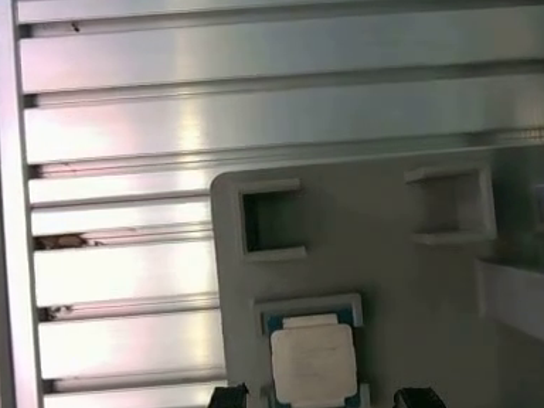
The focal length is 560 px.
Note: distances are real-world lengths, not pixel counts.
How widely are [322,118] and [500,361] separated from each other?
0.549 ft

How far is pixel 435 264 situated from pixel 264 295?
96mm

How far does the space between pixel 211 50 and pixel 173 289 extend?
13.5 cm

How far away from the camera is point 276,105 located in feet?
1.030

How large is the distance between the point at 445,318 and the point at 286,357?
0.297 feet

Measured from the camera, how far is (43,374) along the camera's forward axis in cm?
31.4

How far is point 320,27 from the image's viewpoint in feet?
1.031

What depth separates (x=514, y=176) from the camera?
306 millimetres

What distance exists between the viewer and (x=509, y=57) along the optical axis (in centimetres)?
31.3

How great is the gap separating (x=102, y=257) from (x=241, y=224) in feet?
0.305

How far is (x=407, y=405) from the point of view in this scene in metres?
0.138

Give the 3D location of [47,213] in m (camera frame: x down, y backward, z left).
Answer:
(0.005, -0.315, 0.125)

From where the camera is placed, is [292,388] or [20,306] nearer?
[292,388]

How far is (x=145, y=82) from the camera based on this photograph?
314mm

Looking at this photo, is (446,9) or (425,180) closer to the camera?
(425,180)

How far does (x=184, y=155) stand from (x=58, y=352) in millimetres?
129

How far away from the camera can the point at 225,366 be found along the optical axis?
1.006ft

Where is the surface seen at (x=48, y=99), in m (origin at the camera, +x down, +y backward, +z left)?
(-0.059, -0.317, 0.125)

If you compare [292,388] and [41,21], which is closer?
[292,388]

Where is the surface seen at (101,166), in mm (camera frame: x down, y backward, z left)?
(-21, -315, 95)

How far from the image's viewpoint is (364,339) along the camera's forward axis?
306 mm
